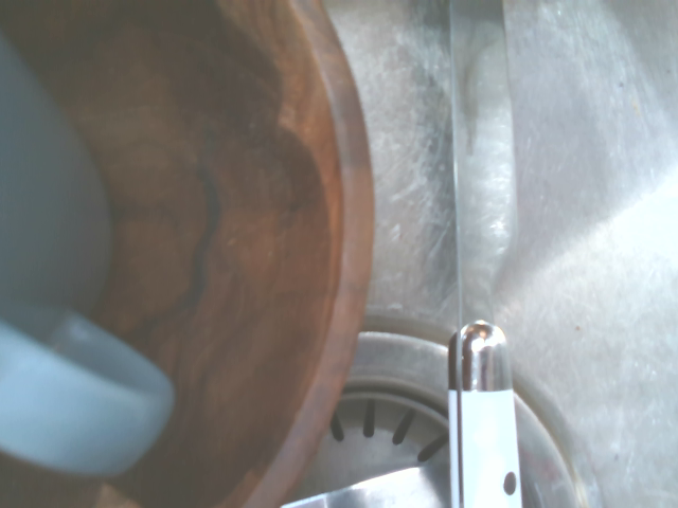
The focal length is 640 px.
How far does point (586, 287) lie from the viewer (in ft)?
0.555

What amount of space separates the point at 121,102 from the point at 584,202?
12.1 centimetres

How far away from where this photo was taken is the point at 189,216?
0.512 ft

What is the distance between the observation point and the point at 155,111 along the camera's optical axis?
15.8 centimetres

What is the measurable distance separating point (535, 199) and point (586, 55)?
1.66 inches

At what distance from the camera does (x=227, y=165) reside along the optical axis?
6.16 inches

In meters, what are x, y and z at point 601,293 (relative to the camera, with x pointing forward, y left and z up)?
(0.169, -0.068, -0.012)

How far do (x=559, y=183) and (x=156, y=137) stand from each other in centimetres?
10.5

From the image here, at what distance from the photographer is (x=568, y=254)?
0.558 ft

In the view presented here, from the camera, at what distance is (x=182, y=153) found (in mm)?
158

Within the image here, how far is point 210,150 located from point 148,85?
2.2cm

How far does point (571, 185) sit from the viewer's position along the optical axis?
0.564 ft

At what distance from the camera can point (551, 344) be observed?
6.60 inches

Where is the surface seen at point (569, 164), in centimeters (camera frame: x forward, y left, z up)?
(17.2, -6.1, 2.2)
